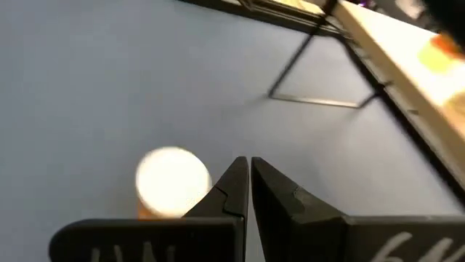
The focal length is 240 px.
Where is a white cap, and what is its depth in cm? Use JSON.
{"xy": [173, 180], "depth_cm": 14.8}
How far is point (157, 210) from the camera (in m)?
0.14
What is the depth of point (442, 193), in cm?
35.6
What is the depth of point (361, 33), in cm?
21.6
